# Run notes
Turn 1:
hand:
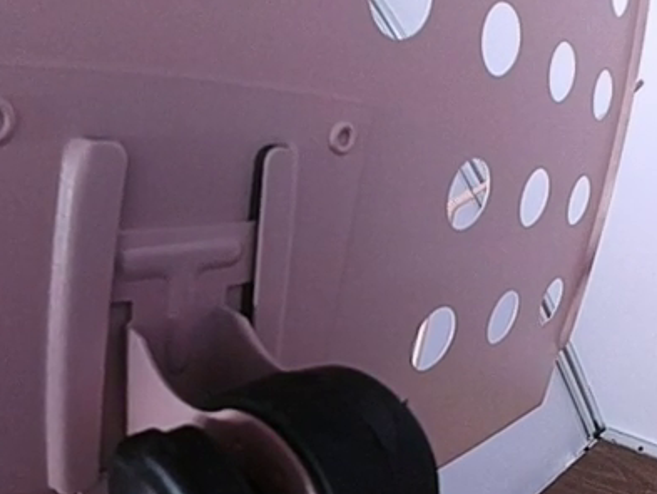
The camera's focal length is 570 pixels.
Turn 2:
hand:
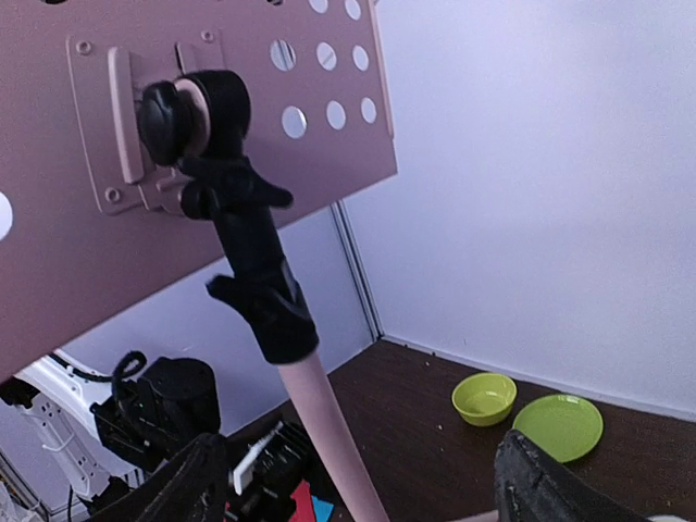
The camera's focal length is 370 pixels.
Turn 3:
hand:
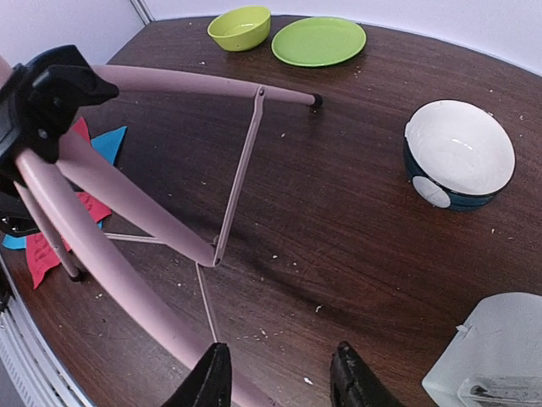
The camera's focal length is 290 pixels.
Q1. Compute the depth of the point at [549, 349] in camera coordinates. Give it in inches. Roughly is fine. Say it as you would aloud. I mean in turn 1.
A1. Nine inches

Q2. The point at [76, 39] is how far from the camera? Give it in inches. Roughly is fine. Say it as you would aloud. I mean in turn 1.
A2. Three inches

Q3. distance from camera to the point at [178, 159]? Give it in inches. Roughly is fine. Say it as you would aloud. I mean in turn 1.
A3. Four inches

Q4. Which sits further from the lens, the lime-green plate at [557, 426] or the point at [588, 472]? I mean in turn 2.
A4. The lime-green plate at [557, 426]

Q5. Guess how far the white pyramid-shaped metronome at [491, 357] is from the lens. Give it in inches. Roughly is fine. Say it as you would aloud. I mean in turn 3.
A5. Five inches

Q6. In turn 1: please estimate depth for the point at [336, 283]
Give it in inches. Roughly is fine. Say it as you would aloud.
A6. Five inches

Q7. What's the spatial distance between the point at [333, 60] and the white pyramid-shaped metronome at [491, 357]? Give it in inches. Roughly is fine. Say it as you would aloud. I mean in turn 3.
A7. Sixteen inches

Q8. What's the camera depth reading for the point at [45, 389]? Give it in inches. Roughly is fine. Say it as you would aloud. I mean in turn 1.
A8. Three inches

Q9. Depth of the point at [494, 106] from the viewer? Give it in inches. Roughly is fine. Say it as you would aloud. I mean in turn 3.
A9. Twelve inches

